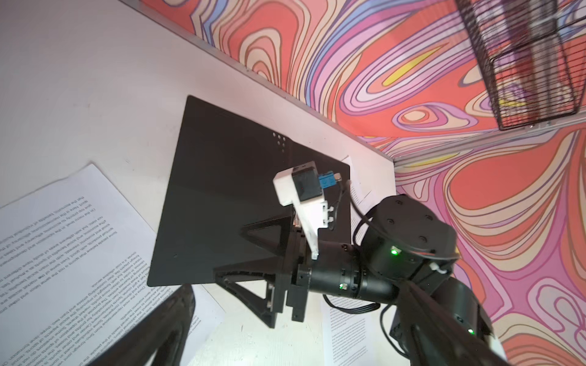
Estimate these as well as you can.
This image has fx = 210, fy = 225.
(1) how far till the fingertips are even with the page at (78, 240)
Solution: 14.2 cm
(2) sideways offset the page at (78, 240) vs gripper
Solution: left by 27.3 cm
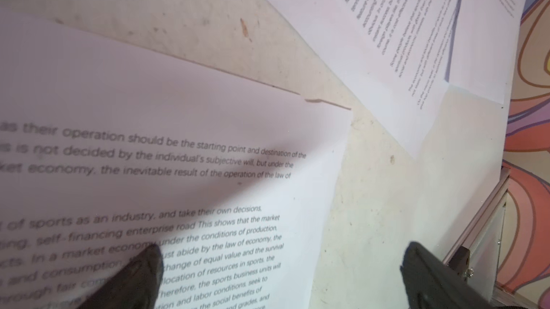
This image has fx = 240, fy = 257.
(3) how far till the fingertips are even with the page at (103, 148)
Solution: 0.9 cm
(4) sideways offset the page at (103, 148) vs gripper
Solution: left by 5.9 cm
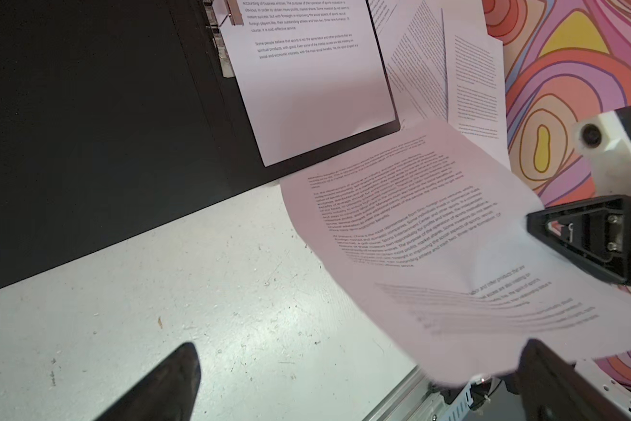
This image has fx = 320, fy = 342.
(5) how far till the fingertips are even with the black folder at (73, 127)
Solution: 17.2 cm
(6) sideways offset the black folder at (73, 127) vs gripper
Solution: left by 20.9 cm
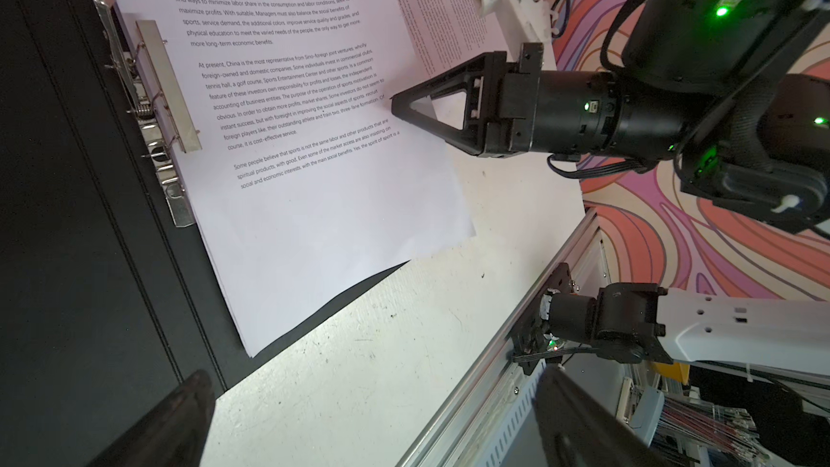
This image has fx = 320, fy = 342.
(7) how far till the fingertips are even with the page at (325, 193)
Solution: 18.3 cm
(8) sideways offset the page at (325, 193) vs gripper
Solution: left by 3.5 cm
